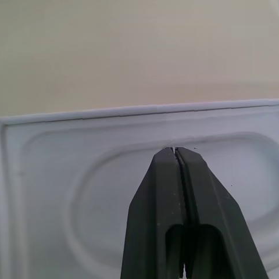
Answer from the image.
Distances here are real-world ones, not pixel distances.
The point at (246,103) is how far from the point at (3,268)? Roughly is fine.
They're about 14 centimeters apart.
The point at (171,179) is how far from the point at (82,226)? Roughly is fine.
They're about 5 centimeters apart.
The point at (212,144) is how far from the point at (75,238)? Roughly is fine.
They're about 8 centimeters apart.
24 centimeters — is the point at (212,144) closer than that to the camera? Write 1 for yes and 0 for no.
1
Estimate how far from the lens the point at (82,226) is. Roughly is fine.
It's about 10 centimeters away.
